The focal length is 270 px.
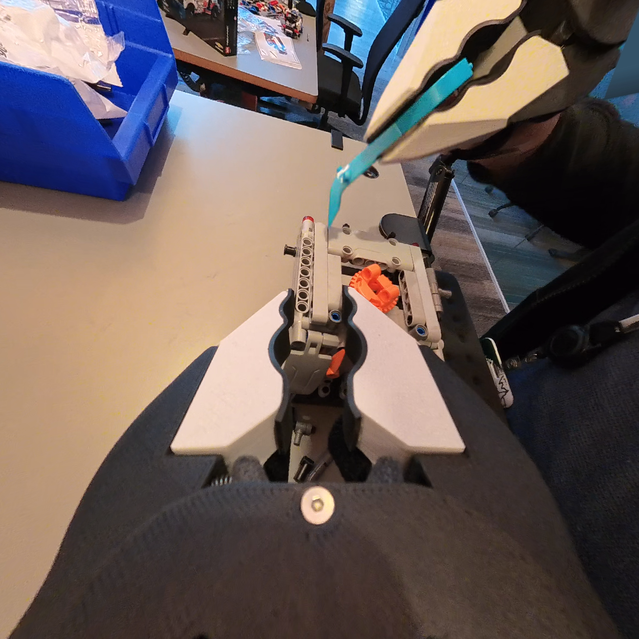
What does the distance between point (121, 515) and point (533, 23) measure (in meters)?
0.26

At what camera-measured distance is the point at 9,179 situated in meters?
0.23

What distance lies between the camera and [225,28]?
108.2 centimetres

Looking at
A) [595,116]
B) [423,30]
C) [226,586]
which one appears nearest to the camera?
[226,586]

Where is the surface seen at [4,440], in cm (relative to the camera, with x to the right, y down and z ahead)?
(-18.5, 7.1, 15.7)

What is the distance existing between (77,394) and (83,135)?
188mm

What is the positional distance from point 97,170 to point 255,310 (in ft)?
0.57

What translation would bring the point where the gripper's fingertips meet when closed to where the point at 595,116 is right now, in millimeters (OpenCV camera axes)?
(240, -161, 82)

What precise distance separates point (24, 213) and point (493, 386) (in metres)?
0.44

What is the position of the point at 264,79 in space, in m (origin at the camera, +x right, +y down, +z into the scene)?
(-0.238, -1.030, 1.150)

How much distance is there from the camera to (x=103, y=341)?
19.7 cm

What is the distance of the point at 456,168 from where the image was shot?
2.77 m

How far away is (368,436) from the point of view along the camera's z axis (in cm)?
6.9

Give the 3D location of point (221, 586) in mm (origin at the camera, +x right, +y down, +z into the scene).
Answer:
(-15, 40, 40)

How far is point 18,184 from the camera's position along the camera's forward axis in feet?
0.78

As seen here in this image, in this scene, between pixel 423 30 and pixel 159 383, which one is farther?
pixel 159 383

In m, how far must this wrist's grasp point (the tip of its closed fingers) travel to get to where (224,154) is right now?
0.29

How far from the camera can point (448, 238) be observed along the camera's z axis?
2.13 meters

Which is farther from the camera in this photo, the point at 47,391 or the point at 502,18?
the point at 47,391

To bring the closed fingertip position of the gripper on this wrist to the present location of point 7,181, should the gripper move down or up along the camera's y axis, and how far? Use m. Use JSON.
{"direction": "up", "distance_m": 0.106}

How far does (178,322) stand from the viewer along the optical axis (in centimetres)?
21.8

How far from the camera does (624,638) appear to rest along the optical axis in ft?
0.47

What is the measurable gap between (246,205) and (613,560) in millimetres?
392

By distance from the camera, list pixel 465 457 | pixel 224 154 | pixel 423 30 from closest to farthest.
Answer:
pixel 465 457 → pixel 423 30 → pixel 224 154

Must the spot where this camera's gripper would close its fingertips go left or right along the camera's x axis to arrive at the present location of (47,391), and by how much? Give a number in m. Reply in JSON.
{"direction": "left", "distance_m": 0.177}

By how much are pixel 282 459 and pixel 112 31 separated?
46.6 centimetres

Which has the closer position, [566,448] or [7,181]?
[566,448]
